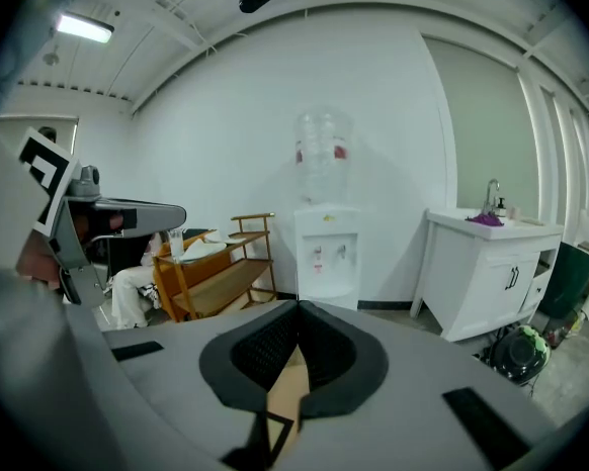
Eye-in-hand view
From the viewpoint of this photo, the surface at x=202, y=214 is 1387 mm away.
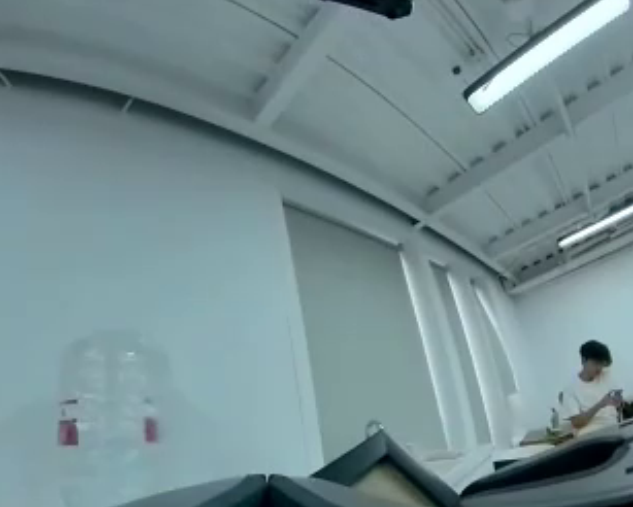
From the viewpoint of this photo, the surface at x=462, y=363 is 2875 mm away.
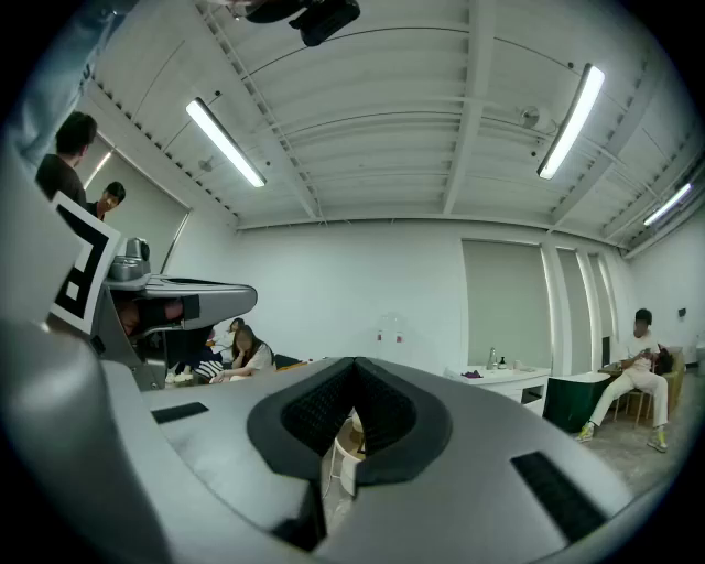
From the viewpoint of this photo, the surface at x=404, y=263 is 2128 mm away.
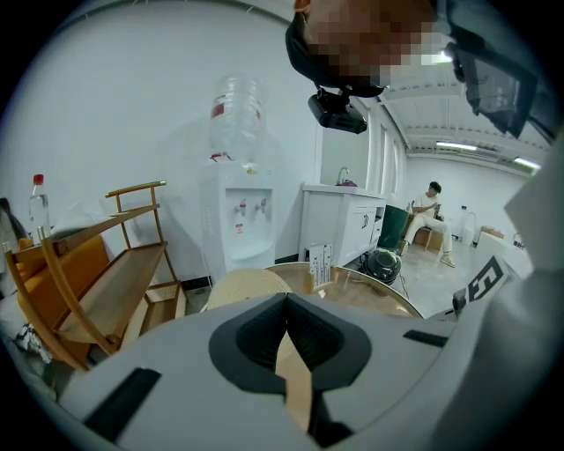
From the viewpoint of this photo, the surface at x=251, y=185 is 541 mm away.
